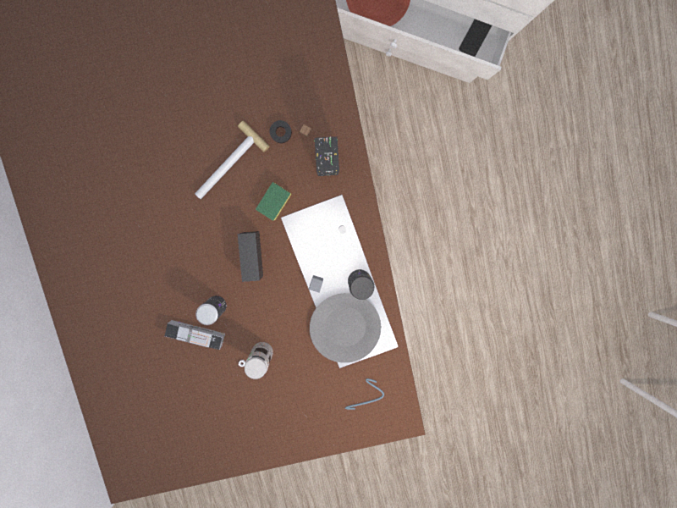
1. Along the viewing direction, how far away is the jar at x=258, y=360?
A: 2.47m
B: 1.27m
B
2. I want to know how far the box at x=195, y=334 is from the block at x=316, y=284.
A: 0.43m
B: 0.83m
A
3. Compute the depth of the block at x=316, y=284 in camera coordinates.
A: 1.34m
B: 0.72m
A
4. If I'm looking through this camera, how far away is the box at x=195, y=334?
A: 1.37m
B: 0.67m
C: 0.16m
D: 0.32m
A
5. How far away does the spot at x=250, y=437 sit from the point where this was shot?
A: 2.13m
B: 1.46m
B
6. Depth of the spot at x=372, y=346 from the viewer?
A: 3.60m
B: 2.25m
C: 1.41m
C
7. Depth to the spot at x=216, y=180, please.
A: 0.69m
B: 1.33m
C: 0.18m
D: 0.35m
B
8. checking depth order, the spot at x=412, y=328 or the spot at x=382, y=393 nearer the camera?
A: the spot at x=412, y=328
B: the spot at x=382, y=393
B
